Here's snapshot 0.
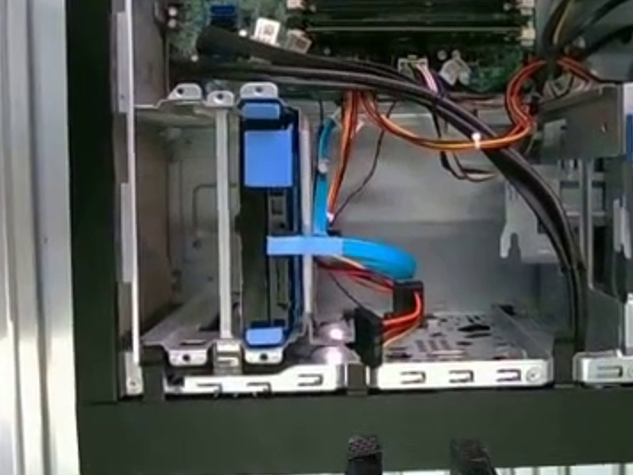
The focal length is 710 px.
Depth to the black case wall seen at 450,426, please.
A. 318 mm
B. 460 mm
A
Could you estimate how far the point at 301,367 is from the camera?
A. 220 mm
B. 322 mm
B
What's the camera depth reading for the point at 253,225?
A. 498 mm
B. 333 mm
B
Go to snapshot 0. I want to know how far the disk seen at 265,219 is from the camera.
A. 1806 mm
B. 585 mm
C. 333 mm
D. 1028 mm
C
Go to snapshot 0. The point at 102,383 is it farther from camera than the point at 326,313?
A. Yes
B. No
B
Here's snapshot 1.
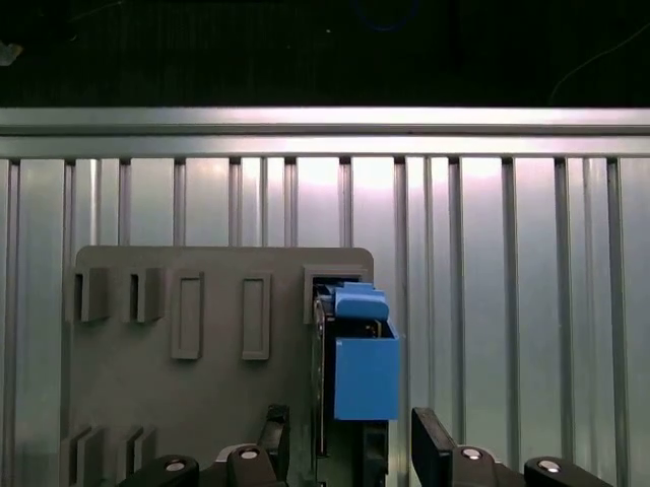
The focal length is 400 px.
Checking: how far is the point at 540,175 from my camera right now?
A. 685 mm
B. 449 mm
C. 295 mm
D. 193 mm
C
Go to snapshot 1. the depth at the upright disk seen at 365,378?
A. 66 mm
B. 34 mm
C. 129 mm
C
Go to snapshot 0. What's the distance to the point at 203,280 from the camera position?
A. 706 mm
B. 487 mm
B
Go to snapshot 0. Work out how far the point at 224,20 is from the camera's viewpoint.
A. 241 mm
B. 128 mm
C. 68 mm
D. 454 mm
D
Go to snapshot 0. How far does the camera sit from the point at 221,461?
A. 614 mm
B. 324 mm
B
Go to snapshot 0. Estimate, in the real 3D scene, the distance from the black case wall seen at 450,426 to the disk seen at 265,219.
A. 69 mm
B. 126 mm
B
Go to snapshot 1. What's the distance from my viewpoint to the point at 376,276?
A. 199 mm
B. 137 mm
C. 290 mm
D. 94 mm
C
